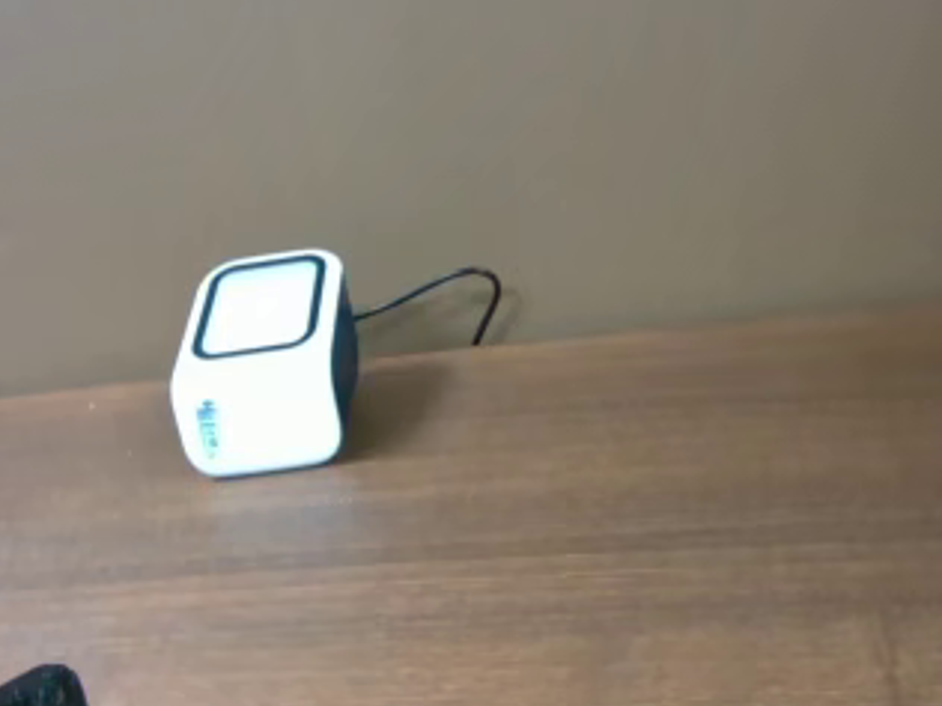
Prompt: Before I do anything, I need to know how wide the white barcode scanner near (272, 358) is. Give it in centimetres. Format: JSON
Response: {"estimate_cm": 9.8}

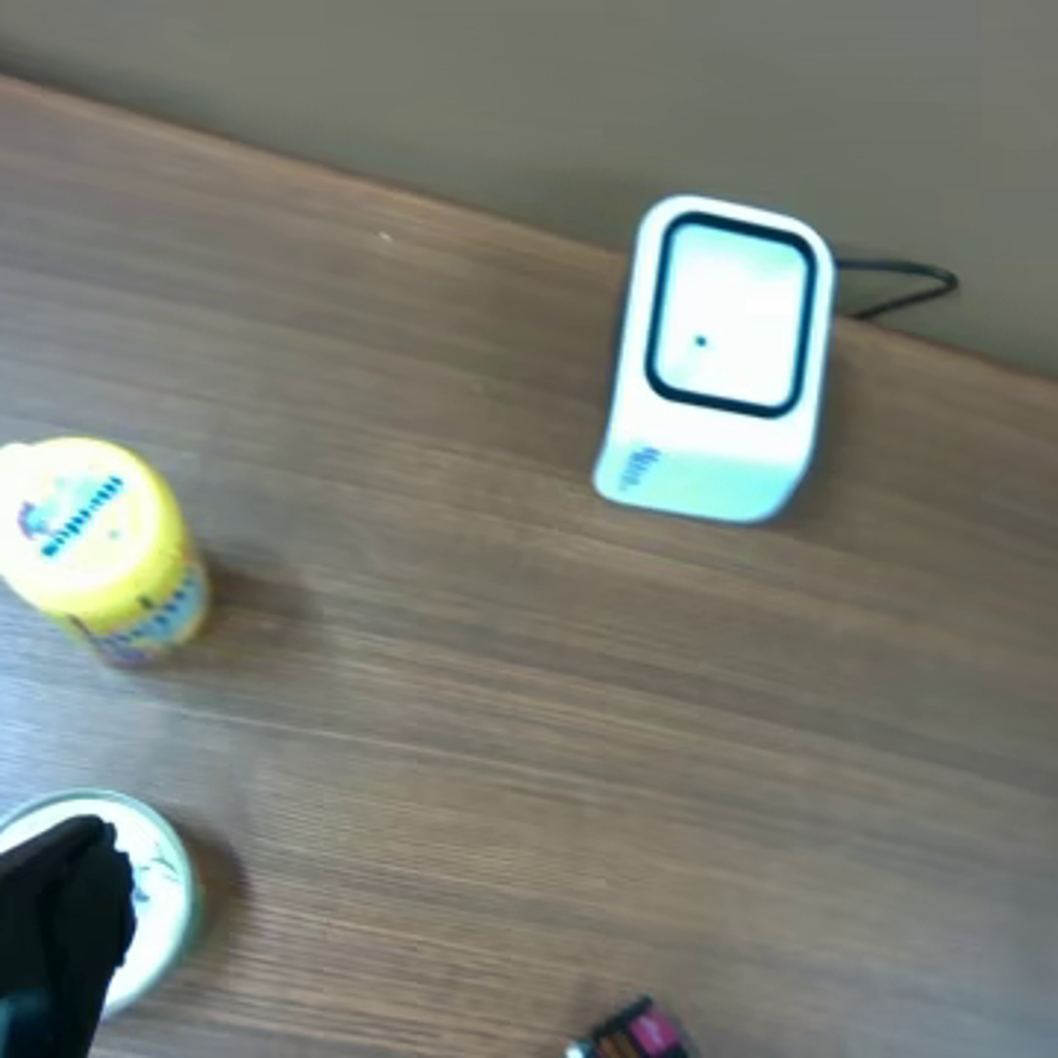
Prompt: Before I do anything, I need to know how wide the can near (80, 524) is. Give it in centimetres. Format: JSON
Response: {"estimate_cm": 5.5}

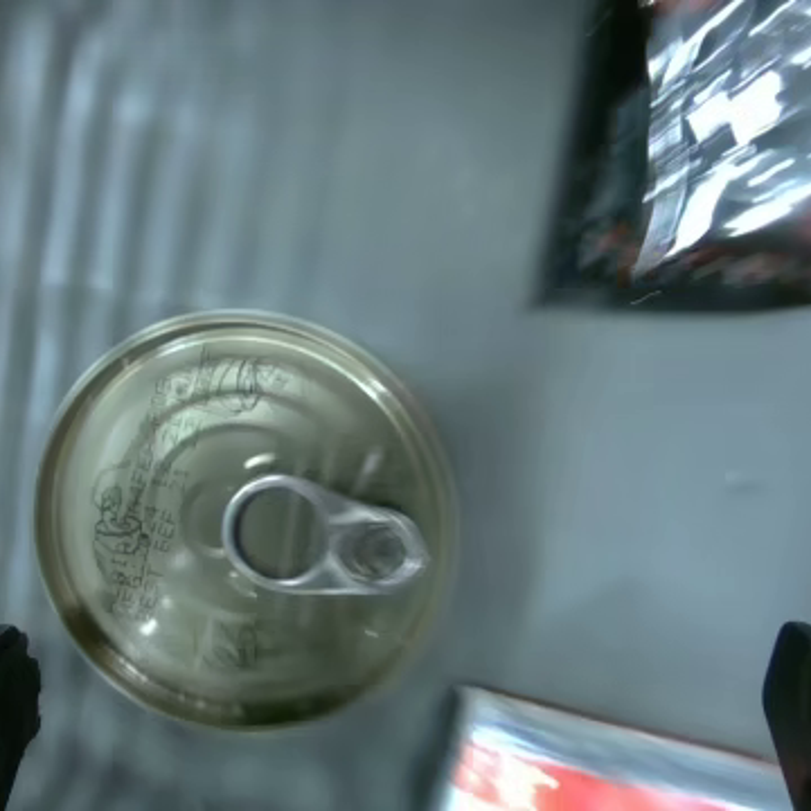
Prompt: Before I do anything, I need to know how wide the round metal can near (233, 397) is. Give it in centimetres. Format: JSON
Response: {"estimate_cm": 9.6}

